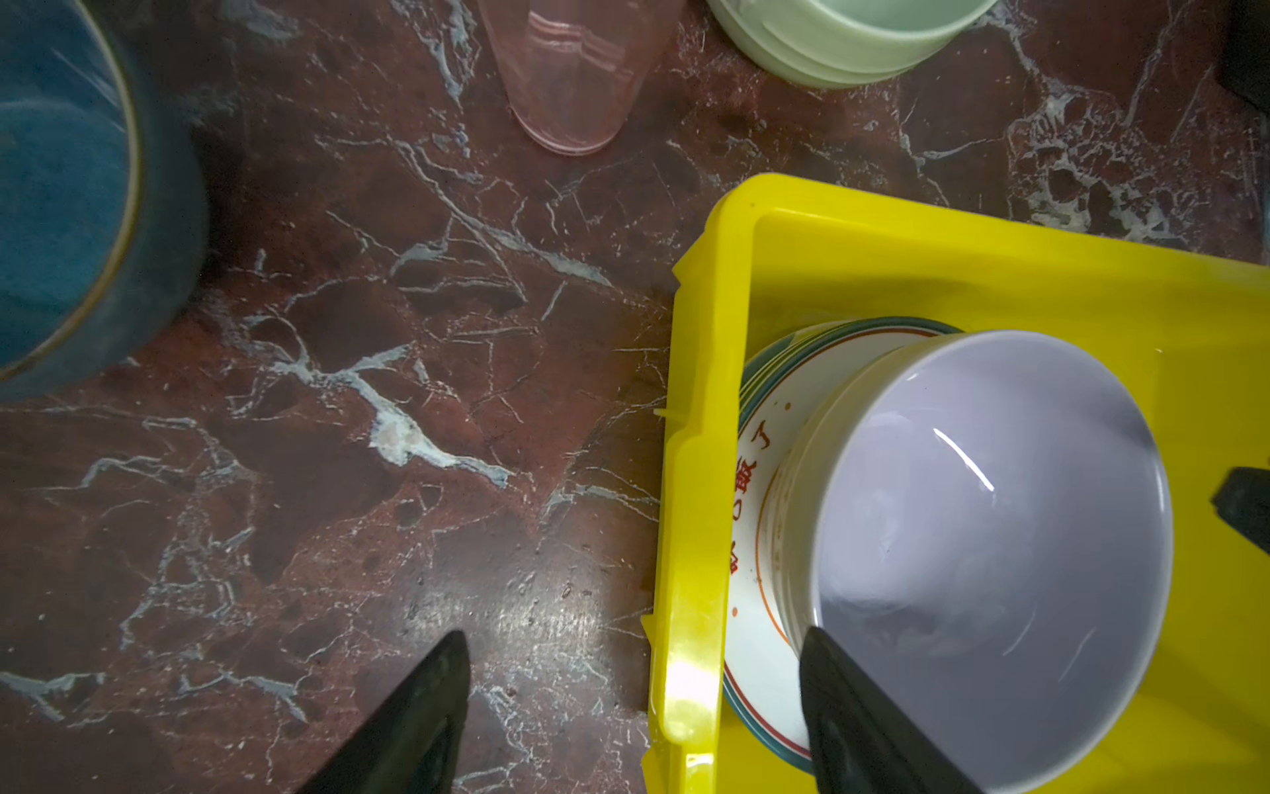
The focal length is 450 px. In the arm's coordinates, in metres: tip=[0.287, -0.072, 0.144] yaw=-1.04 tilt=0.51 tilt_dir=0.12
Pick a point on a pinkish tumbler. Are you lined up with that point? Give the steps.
Pinkish tumbler: at (575, 51)
Where the gripper would land: (570, 503)
Error right in the picture ≈ -0.005 m
Error up in the picture ≈ 0.155 m
Picture right, in the arm's axes = (cos(yaw), sin(yaw)) = (cos(-1.04), sin(-1.04)) = (0.506, -0.862)
Picture up, in the arm's axes = (-sin(yaw), cos(yaw)) = (0.862, 0.506)
Move = error right × picture right + error up × picture up = -0.005 × (0.506, -0.862) + 0.155 × (0.862, 0.506) = (0.131, 0.083) m
New position = tip + move = (0.287, -0.072) + (0.131, 0.083) = (0.418, 0.011) m
Length of the move = √(0.131² + 0.083²) = 0.155 m
Lined up (within 0.02 m)? 0.155 ≥ 0.02, so no
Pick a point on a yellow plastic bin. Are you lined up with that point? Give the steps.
Yellow plastic bin: at (804, 252)
Where the gripper would land: (570, 503)
Error right in the picture ≈ 0.078 m
Error up in the picture ≈ 0.101 m
Picture right, in the arm's axes = (cos(yaw), sin(yaw)) = (cos(-1.04), sin(-1.04)) = (0.506, -0.862)
Picture up, in the arm's axes = (-sin(yaw), cos(yaw)) = (0.862, 0.506)
Move = error right × picture right + error up × picture up = 0.078 × (0.506, -0.862) + 0.101 × (0.862, 0.506) = (0.127, -0.016) m
New position = tip + move = (0.287, -0.072) + (0.127, -0.016) = (0.414, -0.088) m
Length of the move = √(0.127² + (-0.016)²) = 0.128 m
Lined up (within 0.02 m)? 0.128 ≥ 0.02, so no
